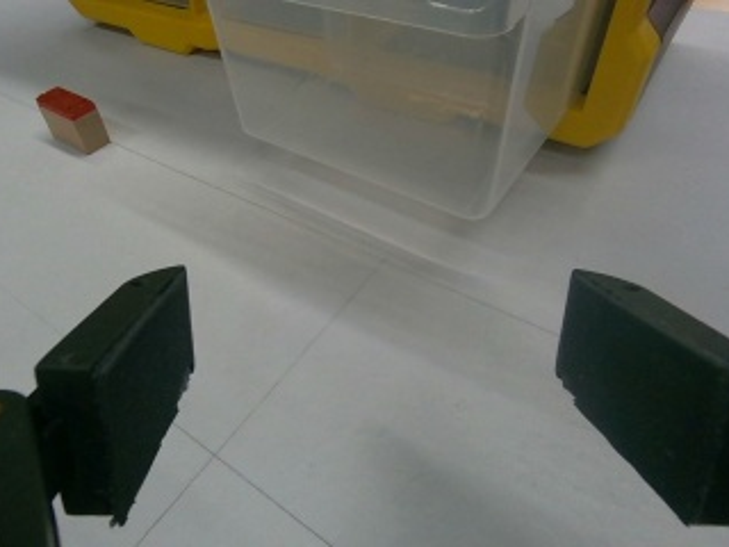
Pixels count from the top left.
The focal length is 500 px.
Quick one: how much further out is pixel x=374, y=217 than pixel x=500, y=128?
0.064 m.
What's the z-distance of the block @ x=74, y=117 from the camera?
0.237 m.
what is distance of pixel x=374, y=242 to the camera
0.202 m.
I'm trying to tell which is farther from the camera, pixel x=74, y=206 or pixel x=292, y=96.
Pixel x=74, y=206.
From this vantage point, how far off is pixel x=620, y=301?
0.085 m.
